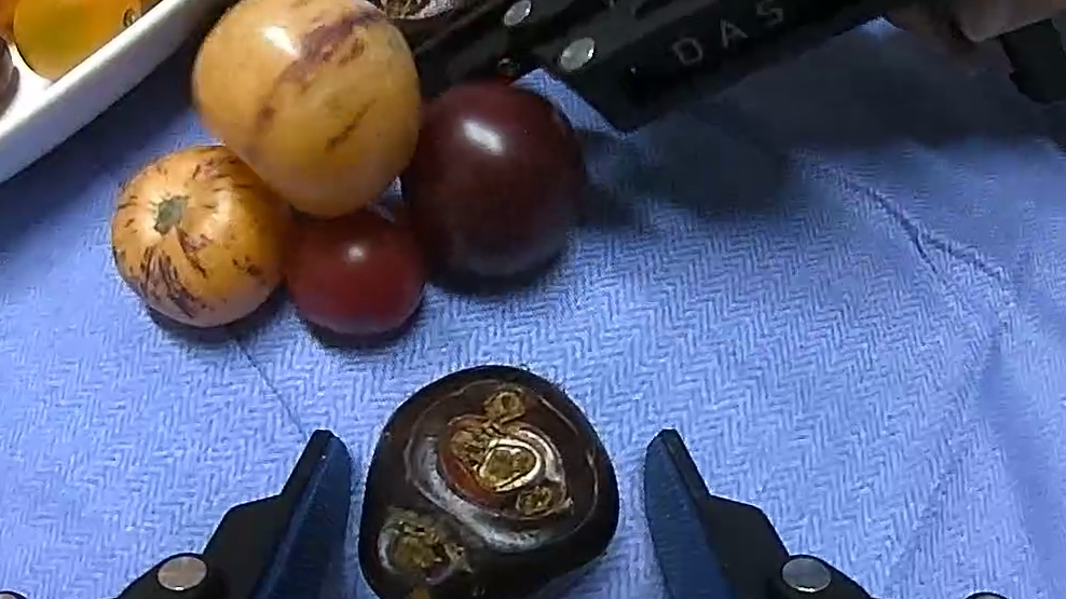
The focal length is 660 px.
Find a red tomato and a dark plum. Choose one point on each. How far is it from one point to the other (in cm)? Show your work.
Red tomato: pixel (352, 272), depth ≈ 12.2 cm
Dark plum: pixel (492, 180), depth ≈ 11.9 cm
Offset across the image ≈ 3.1 cm
Depth offset = 12.2 - 11.9 = 0.3 cm
Total distance = √(offset across the image² + depth offset²) = √(3.1² + 0.3²) = 3.1 cm
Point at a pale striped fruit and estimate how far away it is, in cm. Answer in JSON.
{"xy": [309, 94], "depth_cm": 9.2}
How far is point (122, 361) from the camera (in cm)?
13.3
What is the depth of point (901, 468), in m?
0.121
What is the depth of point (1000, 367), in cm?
13.1
